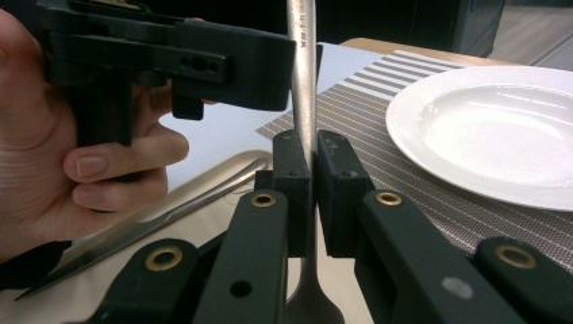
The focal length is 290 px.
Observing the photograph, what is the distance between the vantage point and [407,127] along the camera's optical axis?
27.7 centimetres

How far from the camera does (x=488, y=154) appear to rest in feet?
0.865

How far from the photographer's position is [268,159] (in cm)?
30.9

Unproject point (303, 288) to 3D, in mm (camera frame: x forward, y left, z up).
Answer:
(99, -6, -43)

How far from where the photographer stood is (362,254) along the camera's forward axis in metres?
0.077

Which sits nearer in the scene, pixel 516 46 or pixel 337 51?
pixel 337 51

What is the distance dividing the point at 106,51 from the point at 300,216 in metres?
0.081

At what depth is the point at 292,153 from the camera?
9.2 centimetres

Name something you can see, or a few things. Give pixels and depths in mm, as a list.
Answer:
- knife (149, 223): 266 mm
- empty plate (488, 128): 290 mm
- metal fork (302, 81): 103 mm

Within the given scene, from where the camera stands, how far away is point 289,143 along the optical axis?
0.098m

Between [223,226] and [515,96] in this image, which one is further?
[515,96]

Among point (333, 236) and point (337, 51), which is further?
point (337, 51)

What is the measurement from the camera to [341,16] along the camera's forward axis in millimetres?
1193

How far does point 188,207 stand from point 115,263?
7.3 centimetres

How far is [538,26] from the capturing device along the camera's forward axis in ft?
7.153

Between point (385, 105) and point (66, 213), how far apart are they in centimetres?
33.5

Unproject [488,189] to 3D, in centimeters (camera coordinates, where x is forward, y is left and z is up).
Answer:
(20.0, -13.9, -1.9)

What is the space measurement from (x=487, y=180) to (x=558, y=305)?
0.196m
